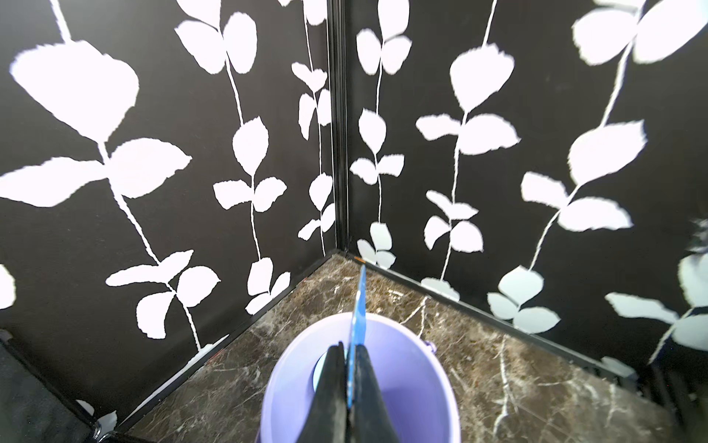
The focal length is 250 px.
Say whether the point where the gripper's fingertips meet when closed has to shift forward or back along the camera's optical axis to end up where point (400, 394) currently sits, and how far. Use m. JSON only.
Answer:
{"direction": "forward", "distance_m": 0.269}

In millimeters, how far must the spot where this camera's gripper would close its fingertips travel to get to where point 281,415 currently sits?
261

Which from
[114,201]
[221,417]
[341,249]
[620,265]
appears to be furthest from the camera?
[341,249]

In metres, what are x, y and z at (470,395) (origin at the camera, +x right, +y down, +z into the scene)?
(0.216, 0.297, 0.436)

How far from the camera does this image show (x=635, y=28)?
341 mm

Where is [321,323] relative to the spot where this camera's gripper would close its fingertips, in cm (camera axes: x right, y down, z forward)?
(-3.8, 9.5, 26.2)

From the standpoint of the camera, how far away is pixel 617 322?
1.584 feet

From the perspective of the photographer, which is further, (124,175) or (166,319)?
(166,319)

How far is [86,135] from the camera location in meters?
0.32

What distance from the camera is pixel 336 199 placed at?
0.78m

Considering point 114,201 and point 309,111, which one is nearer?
point 114,201

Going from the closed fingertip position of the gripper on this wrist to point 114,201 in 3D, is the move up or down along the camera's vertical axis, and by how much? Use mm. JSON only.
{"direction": "up", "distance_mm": 69}

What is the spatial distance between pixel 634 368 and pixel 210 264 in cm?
86.5

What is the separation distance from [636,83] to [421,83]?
32.5cm

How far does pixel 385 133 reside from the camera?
24.73 inches

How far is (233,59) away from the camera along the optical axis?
1.421 ft

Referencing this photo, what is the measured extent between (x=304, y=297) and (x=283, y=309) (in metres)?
0.06

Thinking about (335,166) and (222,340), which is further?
(335,166)

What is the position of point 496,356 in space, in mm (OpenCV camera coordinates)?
(297, 264, 495)

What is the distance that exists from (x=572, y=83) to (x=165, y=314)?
2.572 ft

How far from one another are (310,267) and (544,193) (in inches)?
23.33

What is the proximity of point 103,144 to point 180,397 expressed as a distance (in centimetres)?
40.9

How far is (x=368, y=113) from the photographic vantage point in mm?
636

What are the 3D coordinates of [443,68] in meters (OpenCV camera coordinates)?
(0.193, -0.275, 0.499)

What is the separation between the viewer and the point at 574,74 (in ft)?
1.29

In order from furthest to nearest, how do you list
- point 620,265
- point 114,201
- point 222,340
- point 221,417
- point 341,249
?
point 341,249, point 222,340, point 620,265, point 221,417, point 114,201

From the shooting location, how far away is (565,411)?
0.41m
